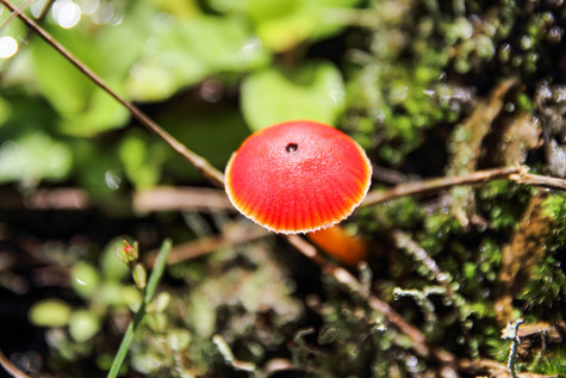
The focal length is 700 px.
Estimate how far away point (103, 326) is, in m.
0.153
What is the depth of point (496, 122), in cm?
13.1
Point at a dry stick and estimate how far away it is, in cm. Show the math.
Location: (439, 184)
Endpoints: (361, 203), (522, 168)
Size in pixels = √((522 − 361)² + (203 − 168)²) = 165 px
Physical size ≈ 3.0 cm
Depth = focal length × physical size ÷ size in pixels = 700 × 3.0 ÷ 165 = 12.7 cm
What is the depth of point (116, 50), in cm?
15.4
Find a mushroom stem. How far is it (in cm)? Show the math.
Location: (340, 245)
Endpoints: (308, 233), (365, 255)
Size in pixels = √((365 − 308)² + (255 − 233)²) = 61 px
Physical size ≈ 1.2 cm
Depth = focal length × physical size ÷ size in pixels = 700 × 1.2 ÷ 61 = 13.8 cm
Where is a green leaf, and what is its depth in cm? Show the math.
Location: (192, 55)
Endpoints: (126, 80), (254, 37)
Size in pixels = √((254 − 126)² + (80 − 37)²) = 135 px
Physical size ≈ 2.9 cm
Depth = focal length × physical size ÷ size in pixels = 700 × 2.9 ÷ 135 = 15.0 cm
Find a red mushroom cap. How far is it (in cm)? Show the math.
Location: (298, 177)
Endpoints: (225, 181), (371, 172)
Size in pixels = √((371 − 225)² + (181 − 172)²) = 146 px
Physical size ≈ 2.2 cm
Depth = focal length × physical size ÷ size in pixels = 700 × 2.2 ÷ 146 = 10.5 cm
